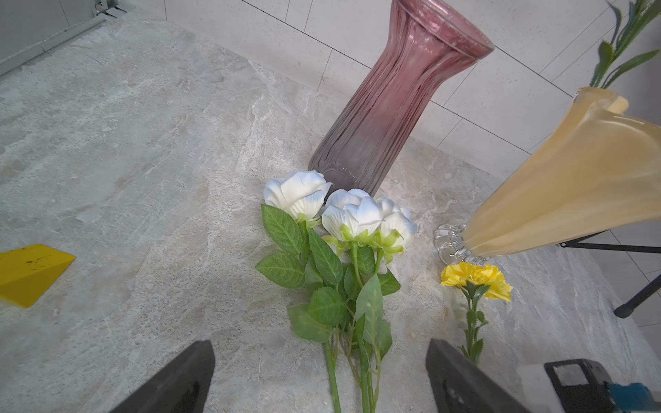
I want to know how far the bloom at (297, 192) is from the camera. (in centimetres) Just the number.
Answer: 24.5
Could you estimate how far the pale yellow vase at (586, 187) is from the fingertips of the gripper? (in centimetres) Just the number.
Answer: 28.1
How far must the end effector travel sideways and vertically to aim directly at the purple vase at (437, 45)? (in centimetres) Just the number. Positive means left and up.
Answer: [-9.4, 11.9]
Right or left: which way to slide the gripper toward the bloom at (297, 192)?
Answer: left
